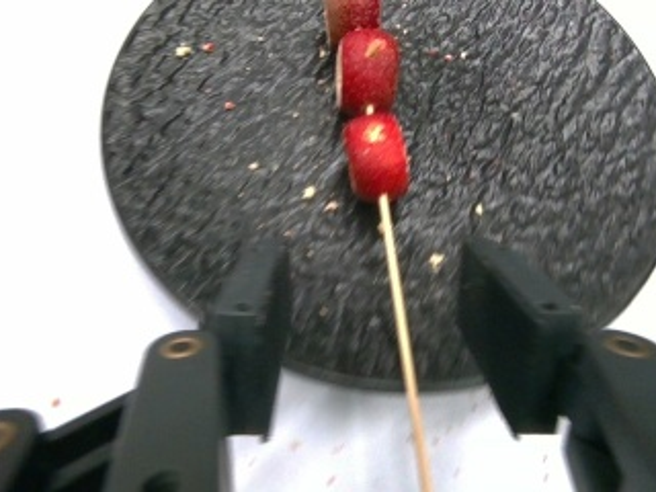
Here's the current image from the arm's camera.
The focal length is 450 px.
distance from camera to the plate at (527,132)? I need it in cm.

17.4 cm or so.

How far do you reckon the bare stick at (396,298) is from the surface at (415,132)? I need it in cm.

approx 7.3 cm

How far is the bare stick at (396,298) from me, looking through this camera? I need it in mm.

It's about 135 mm away.

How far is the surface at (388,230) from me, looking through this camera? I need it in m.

It's about 0.147 m away.

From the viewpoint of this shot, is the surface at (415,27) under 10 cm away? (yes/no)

no

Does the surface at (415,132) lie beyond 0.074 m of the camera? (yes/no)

yes

